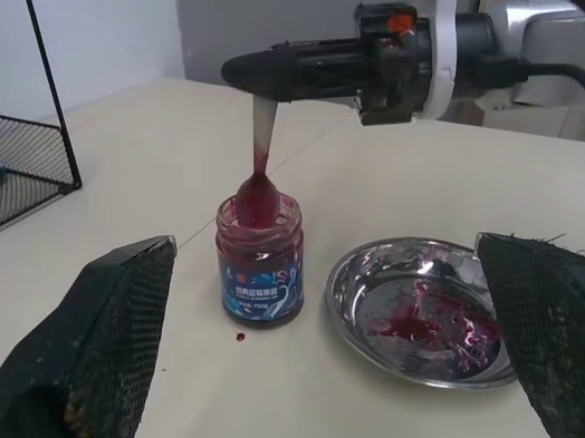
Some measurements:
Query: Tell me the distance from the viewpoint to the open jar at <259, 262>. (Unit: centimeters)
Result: 26.7 centimeters
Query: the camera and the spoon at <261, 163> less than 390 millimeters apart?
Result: yes
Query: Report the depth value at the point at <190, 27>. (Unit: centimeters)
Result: 87.8 centimeters
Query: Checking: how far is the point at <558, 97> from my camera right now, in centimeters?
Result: 22.6 centimeters
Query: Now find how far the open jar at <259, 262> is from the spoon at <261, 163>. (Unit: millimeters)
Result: 59 millimeters
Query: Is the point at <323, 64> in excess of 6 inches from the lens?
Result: yes
